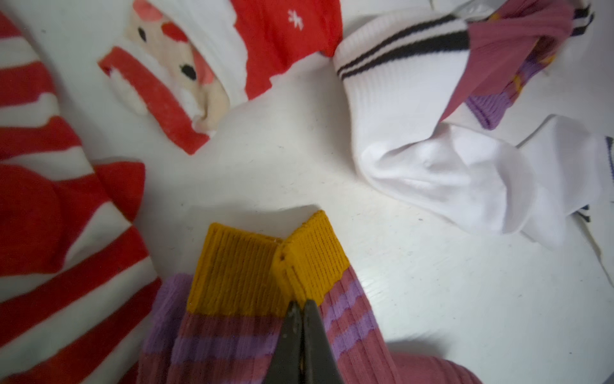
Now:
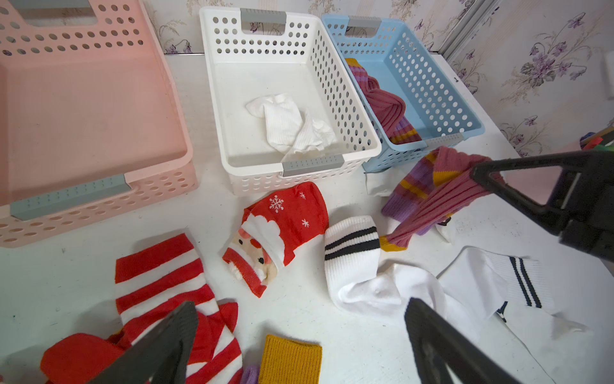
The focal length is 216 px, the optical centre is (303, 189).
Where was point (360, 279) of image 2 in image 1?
[403, 137]
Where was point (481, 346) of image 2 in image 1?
[547, 251]
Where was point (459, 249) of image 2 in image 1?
[541, 118]
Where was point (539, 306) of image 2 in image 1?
out of view
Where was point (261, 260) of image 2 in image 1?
[188, 71]
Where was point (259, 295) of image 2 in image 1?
[190, 149]
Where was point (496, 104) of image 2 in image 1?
out of view
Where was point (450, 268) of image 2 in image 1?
[527, 142]
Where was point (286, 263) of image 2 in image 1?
[251, 95]
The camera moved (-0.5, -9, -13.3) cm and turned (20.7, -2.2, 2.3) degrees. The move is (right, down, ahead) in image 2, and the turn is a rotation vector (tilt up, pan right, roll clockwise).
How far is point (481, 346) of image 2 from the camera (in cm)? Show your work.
Same point in image 1: (547, 251)
Lens distortion: small, but non-square pixels can throw off triangulation
Estimated depth ≈ 29.5 cm
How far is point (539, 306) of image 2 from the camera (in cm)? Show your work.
Same point in image 1: out of view, so can't triangulate
Estimated depth ≈ 33.3 cm
